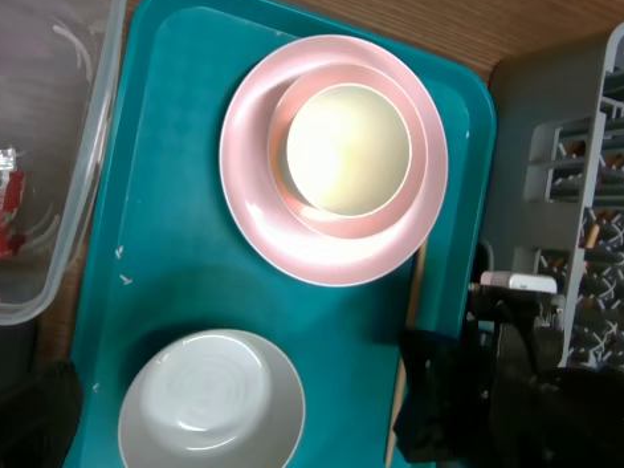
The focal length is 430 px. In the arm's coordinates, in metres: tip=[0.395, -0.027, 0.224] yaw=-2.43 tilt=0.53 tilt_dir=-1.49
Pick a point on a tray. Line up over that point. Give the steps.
Tray: pixel (203, 284)
Spot straight below the gripper: (185, 265)
Offset right in the image: about 0.013 m
Offset up in the image: about -0.014 m
Image right, in the arm's axes = (cos(yaw), sin(yaw)) = (cos(-2.43), sin(-2.43)) = (-0.757, -0.653)
Image up, in the arm's axes = (-sin(yaw), cos(yaw)) = (0.653, -0.757)
Move = offset right * image right + offset up * image up = 0.013 * (-0.757, -0.653) + (-0.014) * (0.653, -0.757) = (-0.019, 0.002) m
Goal = tip + move = (0.395, -0.027) + (-0.019, 0.002) = (0.376, -0.025) m
Distance to move = sqrt((-0.019)^2 + 0.002^2) = 0.019 m
Lined up to begin with (within 0.02 m)? 0.019 < 0.02, so yes
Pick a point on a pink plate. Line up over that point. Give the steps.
Pink plate: pixel (323, 260)
Spot straight below the gripper: (185, 265)
Offset right in the image: about 0.103 m
Offset up in the image: about 0.002 m
Image right, in the arm's axes = (cos(yaw), sin(yaw)) = (cos(-2.43), sin(-2.43)) = (-0.757, -0.653)
Image up, in the arm's axes = (-sin(yaw), cos(yaw)) = (0.653, -0.757)
Move = offset right * image right + offset up * image up = 0.103 * (-0.757, -0.653) + 0.002 * (0.653, -0.757) = (-0.077, -0.069) m
Goal = tip + move = (0.395, -0.027) + (-0.077, -0.069) = (0.318, -0.096) m
Distance to move = sqrt((-0.077)^2 + (-0.069)^2) = 0.103 m
Lined up to begin with (within 0.02 m)? 0.103 >= 0.02, so no
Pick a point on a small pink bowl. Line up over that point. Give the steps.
Small pink bowl: pixel (359, 228)
Spot straight below the gripper: (185, 265)
Offset right in the image: about 0.114 m
Offset up in the image: about 0.028 m
Image right, in the arm's axes = (cos(yaw), sin(yaw)) = (cos(-2.43), sin(-2.43)) = (-0.757, -0.653)
Image up, in the arm's axes = (-sin(yaw), cos(yaw)) = (0.653, -0.757)
Move = offset right * image right + offset up * image up = 0.114 * (-0.757, -0.653) + 0.028 * (0.653, -0.757) = (-0.068, -0.096) m
Goal = tip + move = (0.395, -0.027) + (-0.068, -0.096) = (0.327, -0.123) m
Distance to move = sqrt((-0.068)^2 + (-0.096)^2) = 0.118 m
Lined up to begin with (within 0.02 m)? 0.118 >= 0.02, so no
